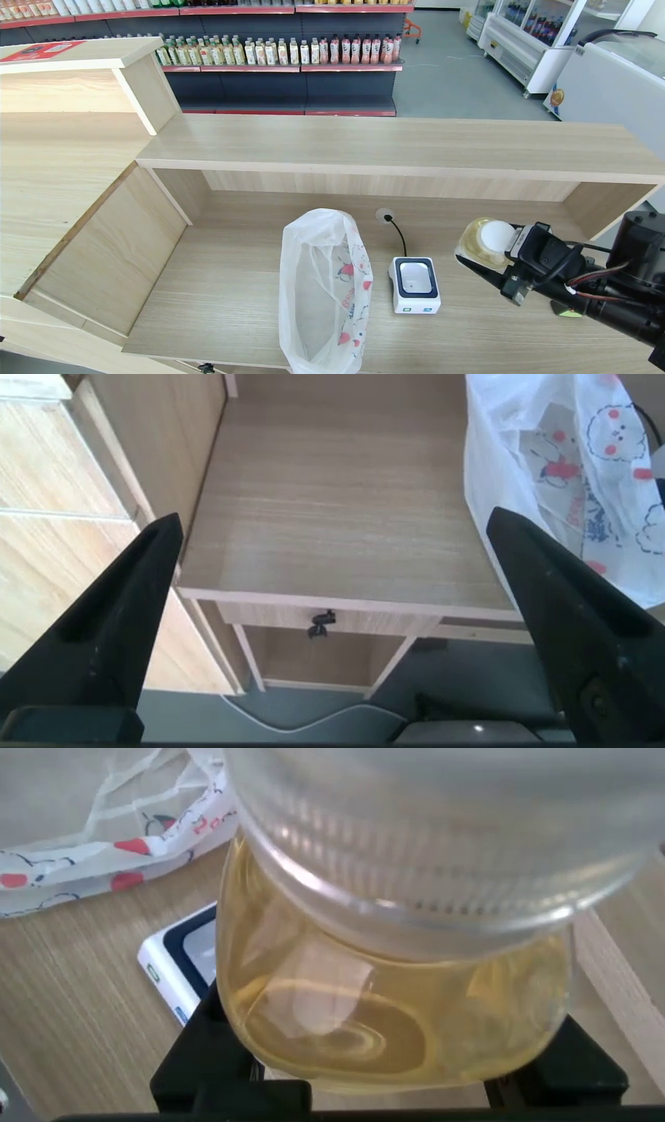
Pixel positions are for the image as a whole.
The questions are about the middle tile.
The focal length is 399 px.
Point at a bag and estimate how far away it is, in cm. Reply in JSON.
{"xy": [574, 460], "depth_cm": 51.1}
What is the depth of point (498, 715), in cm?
97.7
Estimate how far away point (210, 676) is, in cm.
80.2
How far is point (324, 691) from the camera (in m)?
1.005
